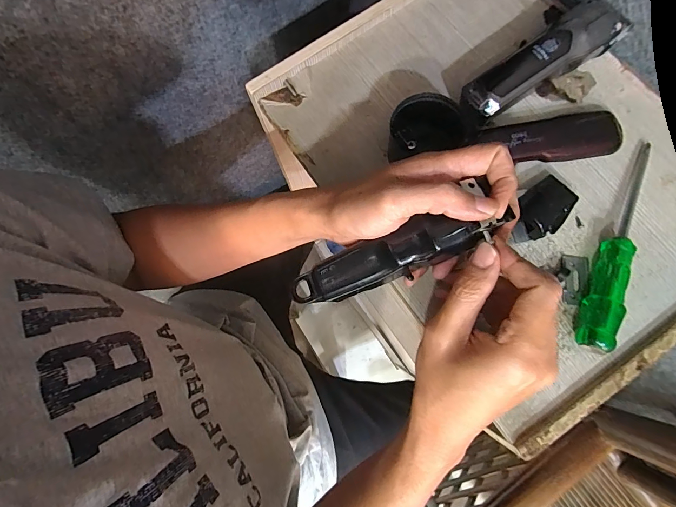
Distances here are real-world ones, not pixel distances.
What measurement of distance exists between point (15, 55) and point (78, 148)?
124mm

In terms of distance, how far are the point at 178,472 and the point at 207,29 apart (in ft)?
1.400

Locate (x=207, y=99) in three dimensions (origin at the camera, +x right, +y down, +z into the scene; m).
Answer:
(-0.174, -0.207, 0.478)

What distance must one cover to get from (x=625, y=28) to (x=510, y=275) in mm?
279

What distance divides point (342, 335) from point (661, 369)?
2.527ft

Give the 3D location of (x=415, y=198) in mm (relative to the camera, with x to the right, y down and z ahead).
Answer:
(49, -35, 227)

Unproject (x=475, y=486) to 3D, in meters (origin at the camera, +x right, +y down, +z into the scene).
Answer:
(0.303, 0.516, 0.788)

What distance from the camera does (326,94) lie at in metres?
0.352

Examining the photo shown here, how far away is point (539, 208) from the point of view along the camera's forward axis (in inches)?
11.66

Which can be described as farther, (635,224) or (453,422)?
(635,224)

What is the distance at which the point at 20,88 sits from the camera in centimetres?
33.1

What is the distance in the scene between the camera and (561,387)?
0.911 feet

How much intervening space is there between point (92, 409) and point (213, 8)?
39.3cm

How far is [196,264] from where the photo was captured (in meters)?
0.358

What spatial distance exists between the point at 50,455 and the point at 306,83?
1.117 ft

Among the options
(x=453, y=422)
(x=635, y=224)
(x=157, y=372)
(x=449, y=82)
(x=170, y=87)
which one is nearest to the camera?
(x=453, y=422)

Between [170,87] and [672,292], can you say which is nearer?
[672,292]

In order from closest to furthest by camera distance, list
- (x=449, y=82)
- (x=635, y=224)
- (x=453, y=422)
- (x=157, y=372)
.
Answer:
1. (x=453, y=422)
2. (x=157, y=372)
3. (x=635, y=224)
4. (x=449, y=82)

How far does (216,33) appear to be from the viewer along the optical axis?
1.334 ft

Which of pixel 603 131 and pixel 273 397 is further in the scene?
pixel 273 397

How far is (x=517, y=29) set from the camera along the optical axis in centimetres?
35.1

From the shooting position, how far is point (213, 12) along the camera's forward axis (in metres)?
0.384

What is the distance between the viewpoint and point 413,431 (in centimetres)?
25.2
